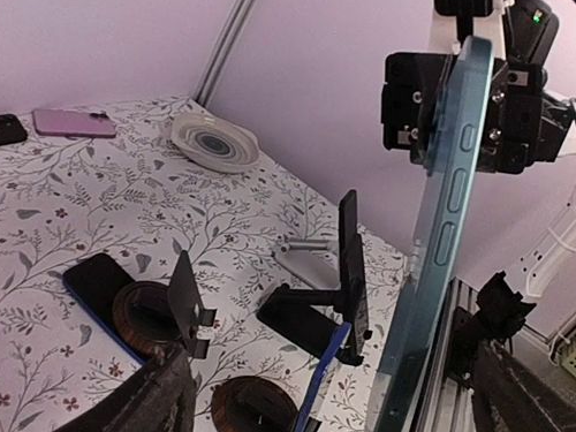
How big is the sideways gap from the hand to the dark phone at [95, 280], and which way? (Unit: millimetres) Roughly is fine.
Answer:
left: 254mm
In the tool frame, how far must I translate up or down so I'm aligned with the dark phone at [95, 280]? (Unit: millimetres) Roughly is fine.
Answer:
down: 173mm
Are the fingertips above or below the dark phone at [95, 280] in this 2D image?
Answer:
below
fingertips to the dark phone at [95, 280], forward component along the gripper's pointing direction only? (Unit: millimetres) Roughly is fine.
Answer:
206mm
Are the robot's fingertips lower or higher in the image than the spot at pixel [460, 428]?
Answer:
higher
